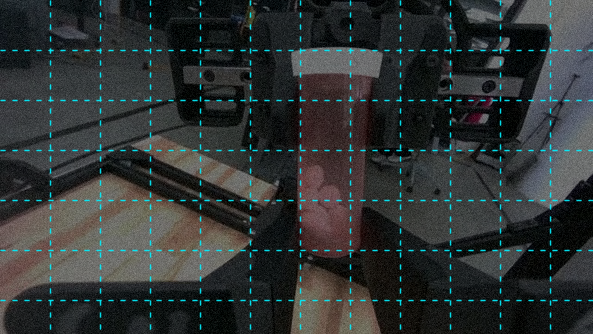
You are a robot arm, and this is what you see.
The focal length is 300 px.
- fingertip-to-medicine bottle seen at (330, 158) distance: 1 in
